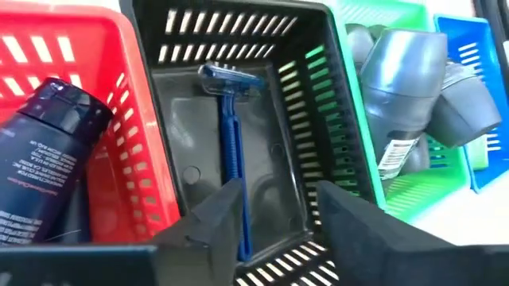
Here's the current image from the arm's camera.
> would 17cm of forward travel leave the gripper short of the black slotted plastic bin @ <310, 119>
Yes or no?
no
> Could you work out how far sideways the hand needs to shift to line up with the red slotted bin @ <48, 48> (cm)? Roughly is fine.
9 left
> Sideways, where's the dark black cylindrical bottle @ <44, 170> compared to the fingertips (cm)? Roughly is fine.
9 left
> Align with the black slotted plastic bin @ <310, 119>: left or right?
right
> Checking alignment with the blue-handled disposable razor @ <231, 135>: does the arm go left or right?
left
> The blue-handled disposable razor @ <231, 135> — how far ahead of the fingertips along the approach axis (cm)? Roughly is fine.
6
